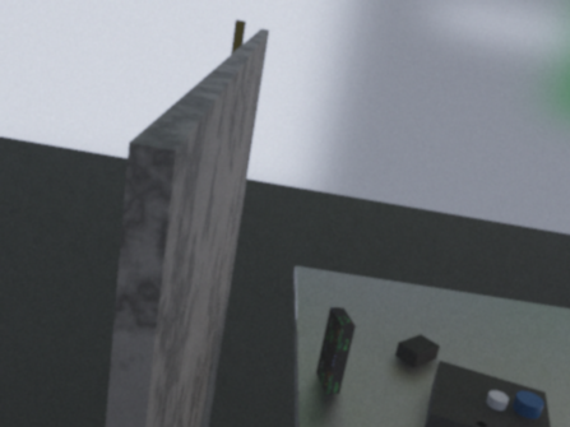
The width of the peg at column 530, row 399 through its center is 0.049 meters.
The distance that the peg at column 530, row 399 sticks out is 0.024 meters.
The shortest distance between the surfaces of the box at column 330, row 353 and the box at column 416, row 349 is 0.182 meters.
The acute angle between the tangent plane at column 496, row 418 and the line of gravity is 90 degrees.
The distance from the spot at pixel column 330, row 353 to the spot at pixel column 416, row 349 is 0.246 meters.
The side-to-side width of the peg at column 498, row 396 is 0.035 meters.
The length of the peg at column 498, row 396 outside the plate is 0.018 meters.
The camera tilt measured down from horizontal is 18 degrees.
